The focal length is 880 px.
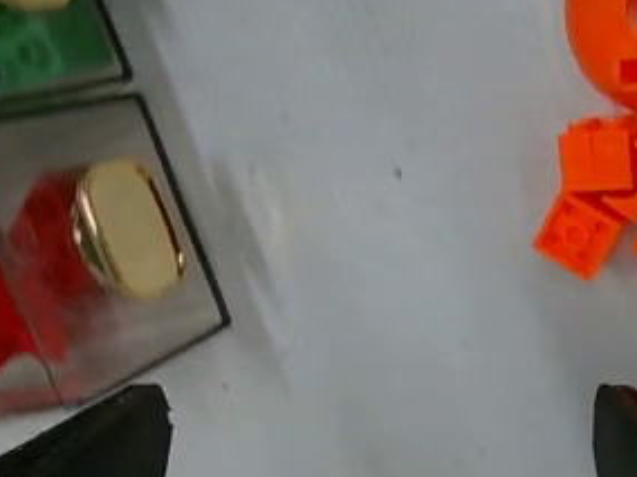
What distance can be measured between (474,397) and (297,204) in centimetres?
7.5

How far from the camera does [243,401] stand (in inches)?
11.46

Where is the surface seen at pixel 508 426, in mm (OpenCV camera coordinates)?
(52, 52, 235)

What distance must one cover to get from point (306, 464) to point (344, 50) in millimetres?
133

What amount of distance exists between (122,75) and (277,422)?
0.118 metres

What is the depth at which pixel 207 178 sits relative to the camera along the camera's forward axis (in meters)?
0.273

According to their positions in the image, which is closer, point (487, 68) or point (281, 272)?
point (487, 68)

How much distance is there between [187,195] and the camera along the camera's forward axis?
279 mm

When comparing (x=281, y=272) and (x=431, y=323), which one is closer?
(x=431, y=323)

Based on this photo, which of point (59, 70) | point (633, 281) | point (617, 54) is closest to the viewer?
point (617, 54)

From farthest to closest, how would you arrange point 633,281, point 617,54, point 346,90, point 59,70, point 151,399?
point 59,70, point 346,90, point 633,281, point 617,54, point 151,399

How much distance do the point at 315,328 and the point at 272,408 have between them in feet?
0.121

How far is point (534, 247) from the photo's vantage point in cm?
20.1

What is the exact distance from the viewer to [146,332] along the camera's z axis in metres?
0.257

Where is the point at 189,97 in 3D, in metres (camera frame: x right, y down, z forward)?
(-0.037, -0.041, 0.268)

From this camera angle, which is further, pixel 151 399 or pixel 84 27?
pixel 84 27

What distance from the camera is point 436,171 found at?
227 millimetres

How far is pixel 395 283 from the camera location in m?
0.244

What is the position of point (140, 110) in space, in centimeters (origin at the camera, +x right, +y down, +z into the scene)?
(-5.3, -3.8, 27.7)

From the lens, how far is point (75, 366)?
237 mm

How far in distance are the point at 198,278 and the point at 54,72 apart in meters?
0.072

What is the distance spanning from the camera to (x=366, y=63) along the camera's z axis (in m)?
0.231

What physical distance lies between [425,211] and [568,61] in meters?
0.055
